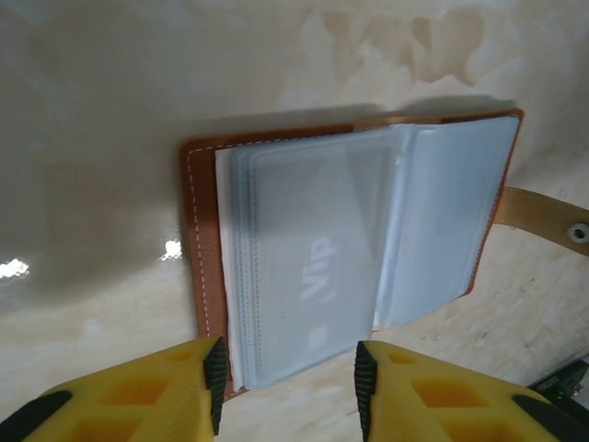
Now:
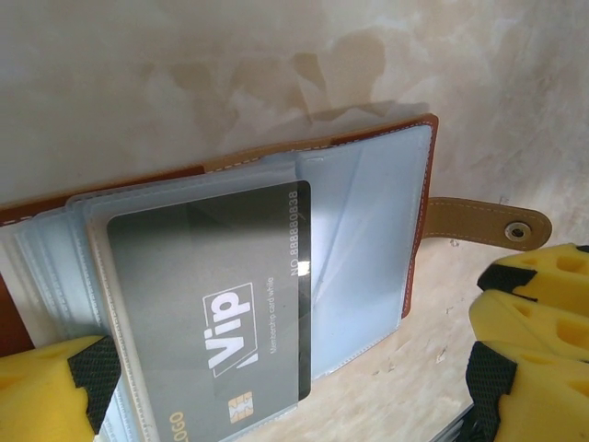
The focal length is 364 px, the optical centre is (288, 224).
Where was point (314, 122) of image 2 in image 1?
[417, 81]
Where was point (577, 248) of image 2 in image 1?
out of view
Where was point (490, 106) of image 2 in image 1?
[565, 96]
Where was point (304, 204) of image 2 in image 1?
moved
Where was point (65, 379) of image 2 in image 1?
on the gripper
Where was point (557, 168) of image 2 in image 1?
out of view
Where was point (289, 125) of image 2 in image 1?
[398, 80]
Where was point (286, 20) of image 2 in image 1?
out of view
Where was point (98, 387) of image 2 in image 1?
on the gripper
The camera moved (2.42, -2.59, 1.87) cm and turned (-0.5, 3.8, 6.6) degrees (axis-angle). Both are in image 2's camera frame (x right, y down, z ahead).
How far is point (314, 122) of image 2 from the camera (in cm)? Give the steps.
Same point in image 1: (417, 81)
Lens distortion: small
With the camera's turn undone = (417, 81) rotated by (0.5, -3.8, -6.6) degrees = (374, 68)
Disparity in x = 374 - 314 = 60 px
Pixels from centre = 374 - 288 = 86 px
Depth = (focal length · move right - pixels from centre · move ahead) / disparity = (364 · 2.42 - 86 · 1.87) / 60 = (880.88 - 160.82) / 60 = 720.06 / 60 = 12.0 cm
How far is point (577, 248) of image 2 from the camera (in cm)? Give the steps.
Same point in image 1: out of view, so can't triangulate
Estimated depth ≈ 14.8 cm
